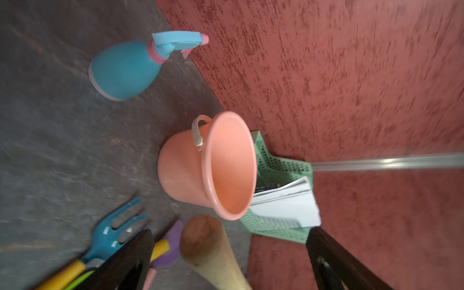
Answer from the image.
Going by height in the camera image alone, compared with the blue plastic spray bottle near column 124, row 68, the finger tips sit lower.
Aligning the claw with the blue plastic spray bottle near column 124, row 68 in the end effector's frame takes 16.6 cm left and 7.1 cm up.
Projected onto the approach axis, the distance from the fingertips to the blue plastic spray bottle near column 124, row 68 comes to 21.8 cm.
